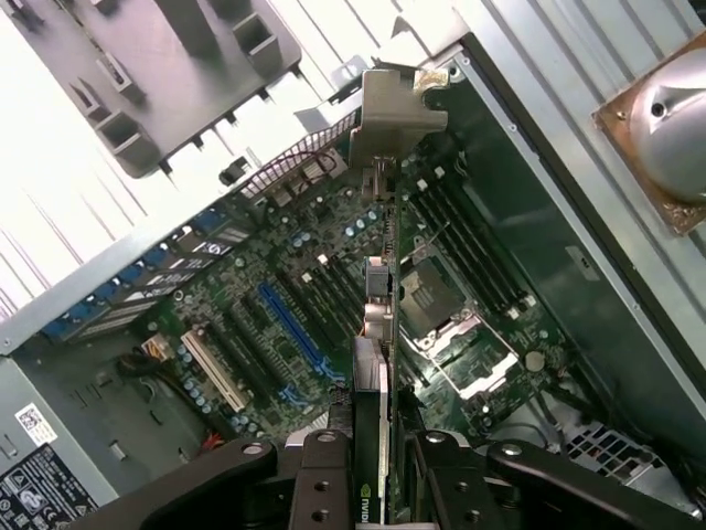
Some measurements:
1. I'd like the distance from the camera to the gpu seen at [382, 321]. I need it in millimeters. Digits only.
154
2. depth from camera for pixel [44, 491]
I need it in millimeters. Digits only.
256
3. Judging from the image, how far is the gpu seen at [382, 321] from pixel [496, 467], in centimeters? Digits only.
6.7
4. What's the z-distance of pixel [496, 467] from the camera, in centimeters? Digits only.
9.6
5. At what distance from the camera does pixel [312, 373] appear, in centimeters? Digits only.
41.1
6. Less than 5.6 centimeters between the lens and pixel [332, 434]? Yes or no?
no
